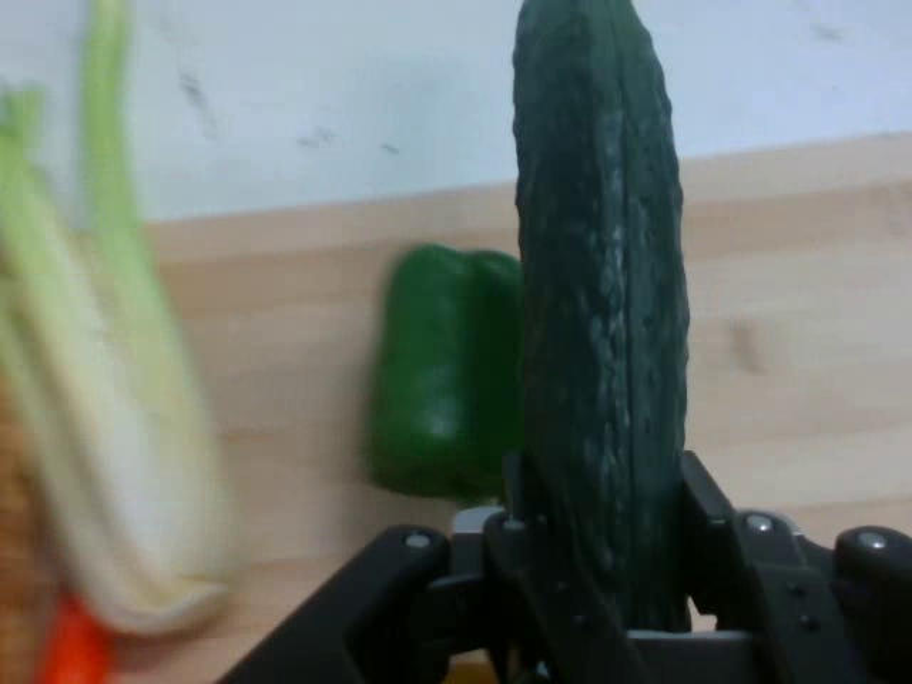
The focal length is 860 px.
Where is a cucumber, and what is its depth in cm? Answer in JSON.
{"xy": [607, 287], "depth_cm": 15.1}
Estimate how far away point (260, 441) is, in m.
0.32
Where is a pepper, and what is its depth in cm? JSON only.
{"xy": [436, 371], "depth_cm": 25.5}
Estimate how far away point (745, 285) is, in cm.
32.2
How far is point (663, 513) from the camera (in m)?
0.15
